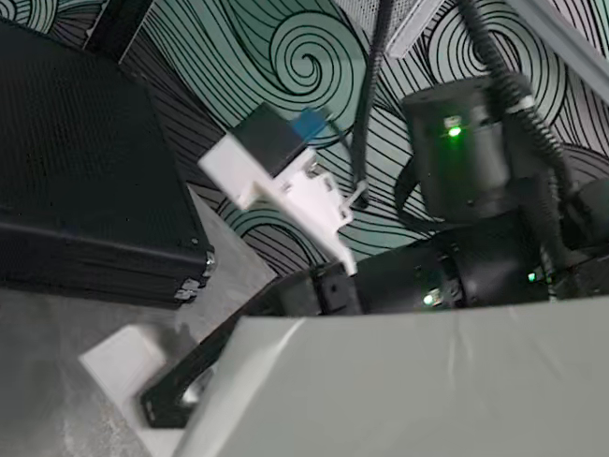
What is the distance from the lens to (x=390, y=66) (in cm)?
73.2

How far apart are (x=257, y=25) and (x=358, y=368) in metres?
0.746

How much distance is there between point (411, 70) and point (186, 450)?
0.674 meters

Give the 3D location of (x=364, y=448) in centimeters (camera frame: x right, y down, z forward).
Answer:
(0.8, 2.6, 8.1)

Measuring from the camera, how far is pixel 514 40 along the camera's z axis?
0.657 m

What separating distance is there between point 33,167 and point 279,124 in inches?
12.36

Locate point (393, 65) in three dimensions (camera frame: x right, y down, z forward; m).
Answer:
(0.107, -0.176, 0.730)

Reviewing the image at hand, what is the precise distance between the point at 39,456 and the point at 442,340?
17.17 inches

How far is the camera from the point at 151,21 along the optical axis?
0.859m

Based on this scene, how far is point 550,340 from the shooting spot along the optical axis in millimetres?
87

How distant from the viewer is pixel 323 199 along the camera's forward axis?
33.1 cm

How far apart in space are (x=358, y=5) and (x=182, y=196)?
0.803 feet

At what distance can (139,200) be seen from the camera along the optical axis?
0.618 meters

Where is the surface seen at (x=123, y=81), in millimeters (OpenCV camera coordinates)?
(-182, -147, 752)

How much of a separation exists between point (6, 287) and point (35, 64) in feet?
0.743

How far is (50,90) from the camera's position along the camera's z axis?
66.3 centimetres

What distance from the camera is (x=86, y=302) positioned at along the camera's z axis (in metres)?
0.586

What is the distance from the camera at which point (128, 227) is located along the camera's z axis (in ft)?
1.898
